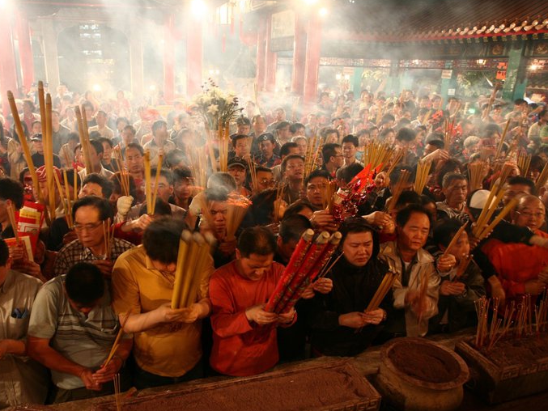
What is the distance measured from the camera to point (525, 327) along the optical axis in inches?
94.0

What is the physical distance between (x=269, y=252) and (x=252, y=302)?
31cm

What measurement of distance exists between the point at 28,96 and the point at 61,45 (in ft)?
46.9

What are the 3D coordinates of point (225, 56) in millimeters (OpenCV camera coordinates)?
(-3066, -9241, 25581)

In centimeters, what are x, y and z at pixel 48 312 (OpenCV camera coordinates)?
(-108, 51, 189)

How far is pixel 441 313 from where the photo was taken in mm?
2695

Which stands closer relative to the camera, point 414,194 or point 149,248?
point 149,248

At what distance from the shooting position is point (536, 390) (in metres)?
2.21

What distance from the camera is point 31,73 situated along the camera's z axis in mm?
16322

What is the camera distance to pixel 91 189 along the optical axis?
312cm

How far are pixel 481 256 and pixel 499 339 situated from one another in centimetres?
73

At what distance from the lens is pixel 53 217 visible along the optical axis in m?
2.77

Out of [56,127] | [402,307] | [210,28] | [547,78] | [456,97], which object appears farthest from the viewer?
[210,28]

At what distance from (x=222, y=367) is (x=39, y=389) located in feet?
3.07

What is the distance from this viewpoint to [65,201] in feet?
9.34

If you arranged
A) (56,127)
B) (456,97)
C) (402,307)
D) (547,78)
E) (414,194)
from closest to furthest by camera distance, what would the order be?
(402,307) → (414,194) → (56,127) → (547,78) → (456,97)

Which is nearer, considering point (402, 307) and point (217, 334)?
point (217, 334)

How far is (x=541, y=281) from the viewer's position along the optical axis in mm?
2835

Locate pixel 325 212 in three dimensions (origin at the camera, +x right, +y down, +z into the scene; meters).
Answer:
(0.31, 0.04, 2.59)

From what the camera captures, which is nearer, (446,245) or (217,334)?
(217,334)

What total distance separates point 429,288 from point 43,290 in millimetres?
2134

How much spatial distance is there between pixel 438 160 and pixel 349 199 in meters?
2.78

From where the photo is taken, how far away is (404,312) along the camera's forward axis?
2599mm
